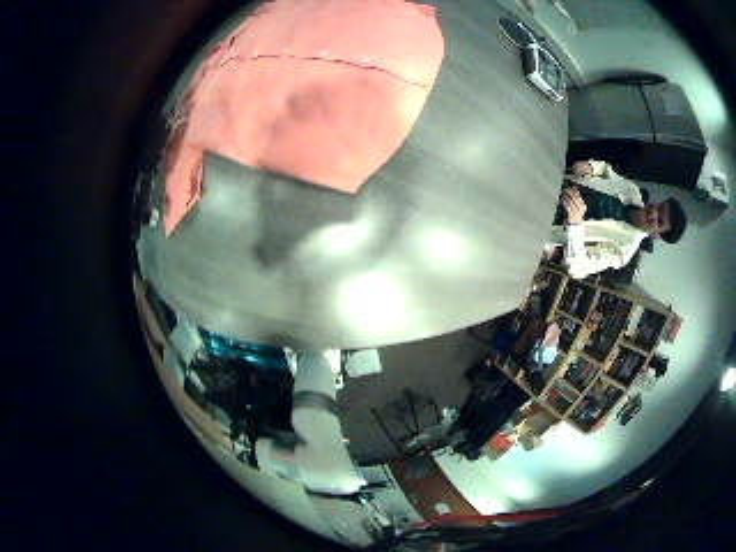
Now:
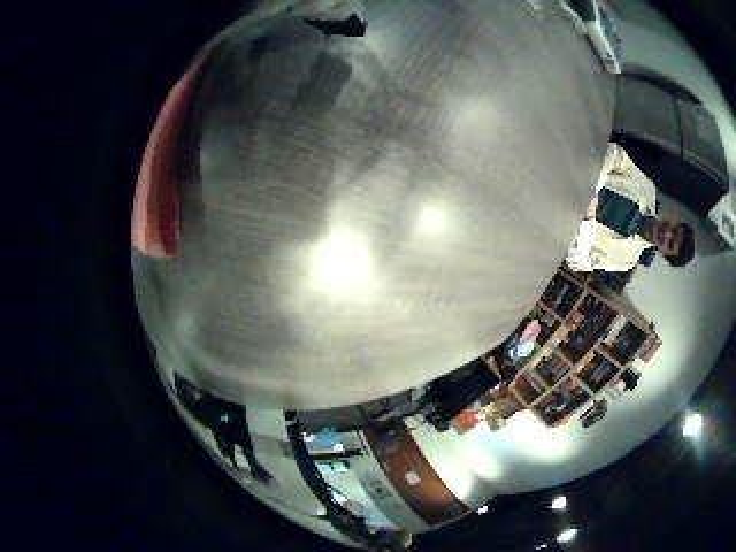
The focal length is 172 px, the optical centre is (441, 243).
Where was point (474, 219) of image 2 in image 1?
[477, 196]
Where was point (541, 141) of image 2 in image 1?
[502, 161]
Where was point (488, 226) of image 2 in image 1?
[484, 200]
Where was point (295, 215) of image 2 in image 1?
[418, 187]
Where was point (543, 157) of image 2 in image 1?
[506, 168]
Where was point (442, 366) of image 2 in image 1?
[473, 309]
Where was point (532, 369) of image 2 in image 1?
[561, 378]
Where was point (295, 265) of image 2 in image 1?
[414, 206]
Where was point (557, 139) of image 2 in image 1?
[512, 158]
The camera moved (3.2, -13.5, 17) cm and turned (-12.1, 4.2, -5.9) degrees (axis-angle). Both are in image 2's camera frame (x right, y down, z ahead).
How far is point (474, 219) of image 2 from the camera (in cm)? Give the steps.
Same point in image 1: (477, 196)
Lens distortion: small
Corrected for the turn = (477, 196) rotated by (12.1, -4.2, 5.9) degrees = (473, 159)
Shift in y = 159 - 219 = -60 px
Pixels from centre = 159 - 243 = -84 px
Depth = (focal length * move down - pixels from centre * move ahead) / shift = (172 * (-13.5) - (-84) * 17) / (-60) = (-2322 - (-1428)) / (-60) = -894 / (-60) = 14.9 cm
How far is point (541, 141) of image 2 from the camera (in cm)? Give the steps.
Same point in image 1: (502, 161)
Lens distortion: too large to triangulate
Depth ~ 14.2 cm
